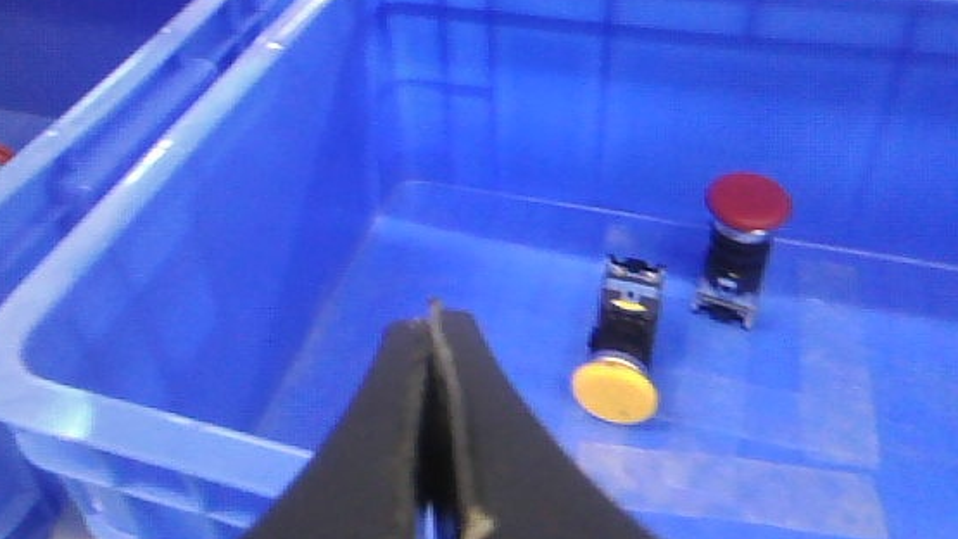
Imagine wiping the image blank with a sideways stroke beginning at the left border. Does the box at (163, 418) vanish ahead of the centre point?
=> Yes.
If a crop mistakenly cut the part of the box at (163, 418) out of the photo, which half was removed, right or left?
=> Left.
